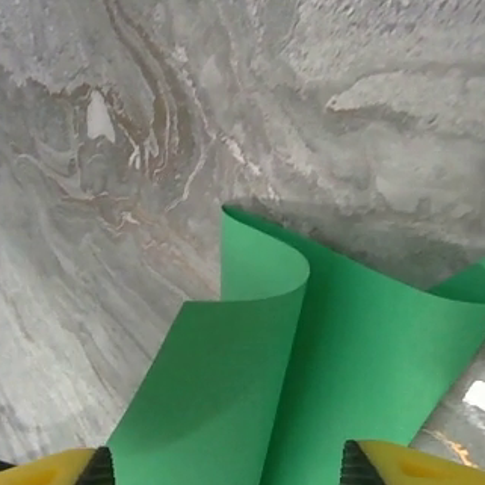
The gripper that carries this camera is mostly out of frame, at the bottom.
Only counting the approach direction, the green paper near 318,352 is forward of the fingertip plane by 4.3 centimetres.
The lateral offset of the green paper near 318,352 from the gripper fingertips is 2.1 centimetres to the right.
